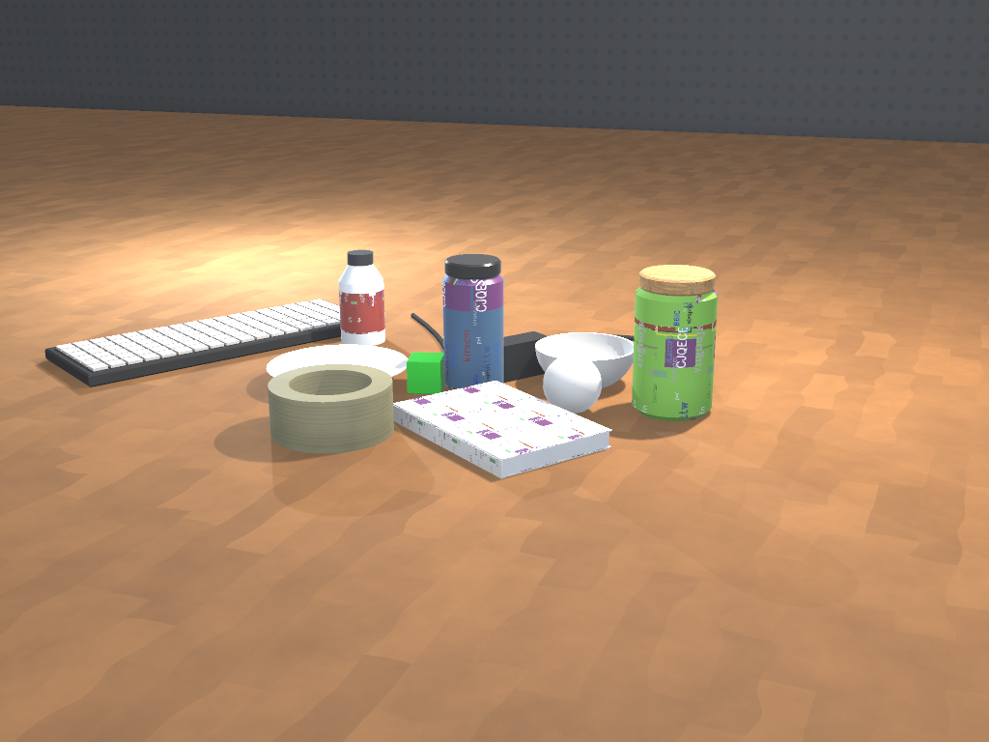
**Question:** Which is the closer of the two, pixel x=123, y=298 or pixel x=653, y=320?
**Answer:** Pixel x=653, y=320.

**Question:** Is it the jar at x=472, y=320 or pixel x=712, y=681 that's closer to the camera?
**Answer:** Pixel x=712, y=681.

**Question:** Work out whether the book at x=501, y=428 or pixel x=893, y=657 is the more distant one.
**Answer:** The book at x=501, y=428.

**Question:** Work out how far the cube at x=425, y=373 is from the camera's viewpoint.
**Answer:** 118.4 cm.

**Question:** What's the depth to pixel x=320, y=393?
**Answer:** 111.5 cm.

